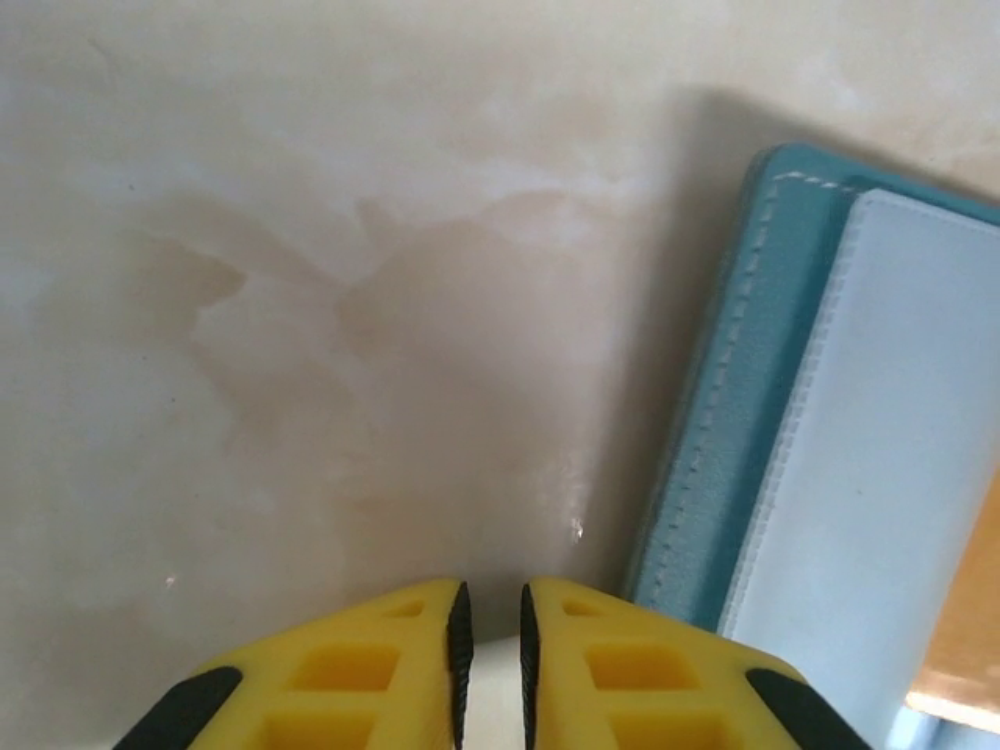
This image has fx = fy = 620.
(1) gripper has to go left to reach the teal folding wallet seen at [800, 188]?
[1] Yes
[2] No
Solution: [2] No
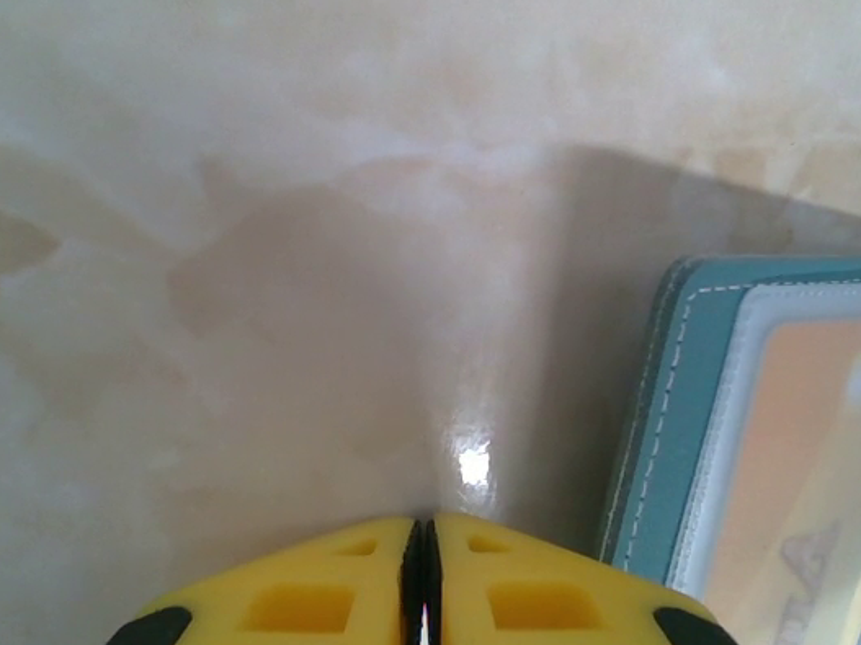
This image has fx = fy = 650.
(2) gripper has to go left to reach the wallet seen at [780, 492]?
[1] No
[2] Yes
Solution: [1] No
